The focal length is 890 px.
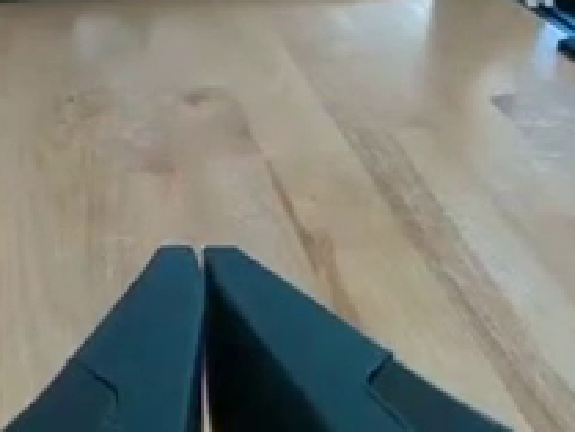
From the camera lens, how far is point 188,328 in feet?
0.27

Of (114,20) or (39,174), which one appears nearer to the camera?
(39,174)

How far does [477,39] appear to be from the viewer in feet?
2.02

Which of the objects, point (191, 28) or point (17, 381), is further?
point (191, 28)

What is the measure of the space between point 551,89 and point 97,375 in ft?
1.69

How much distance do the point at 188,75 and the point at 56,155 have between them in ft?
0.41

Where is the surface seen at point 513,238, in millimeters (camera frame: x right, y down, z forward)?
(94, 8, 416)

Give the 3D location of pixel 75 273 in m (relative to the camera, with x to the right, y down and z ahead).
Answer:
(-0.091, 0.025, 0.379)

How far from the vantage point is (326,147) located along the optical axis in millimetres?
485

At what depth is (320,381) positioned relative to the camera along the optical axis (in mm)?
74

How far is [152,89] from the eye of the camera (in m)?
0.55

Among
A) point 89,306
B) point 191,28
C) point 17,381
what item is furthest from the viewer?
point 191,28

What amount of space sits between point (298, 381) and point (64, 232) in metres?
0.35

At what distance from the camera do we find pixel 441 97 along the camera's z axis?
1.768ft

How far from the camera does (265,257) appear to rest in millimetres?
395

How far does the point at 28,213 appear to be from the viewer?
0.42m

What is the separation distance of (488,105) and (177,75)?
185mm

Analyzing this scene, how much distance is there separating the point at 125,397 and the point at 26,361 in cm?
27.9

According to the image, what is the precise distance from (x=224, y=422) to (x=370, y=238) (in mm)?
320

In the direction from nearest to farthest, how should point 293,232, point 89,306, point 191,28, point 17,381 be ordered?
point 17,381
point 89,306
point 293,232
point 191,28

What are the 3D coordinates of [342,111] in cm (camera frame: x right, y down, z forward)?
(2.9, -6.0, 52.2)

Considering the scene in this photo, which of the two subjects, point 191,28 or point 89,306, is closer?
point 89,306

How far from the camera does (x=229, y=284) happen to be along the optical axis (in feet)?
0.31
